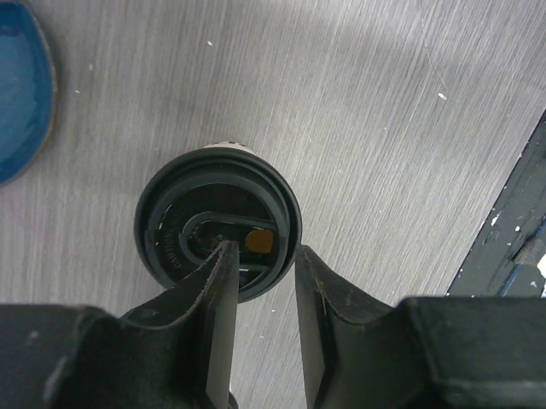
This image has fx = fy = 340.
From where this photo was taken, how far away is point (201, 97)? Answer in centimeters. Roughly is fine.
26
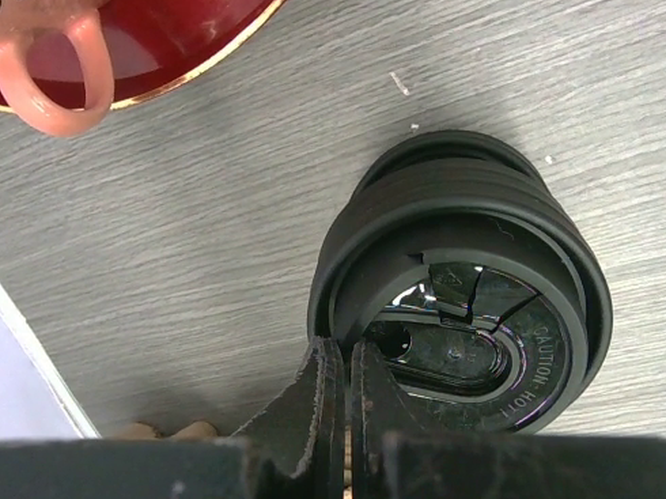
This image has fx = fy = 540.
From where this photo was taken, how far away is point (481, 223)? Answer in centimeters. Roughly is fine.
13
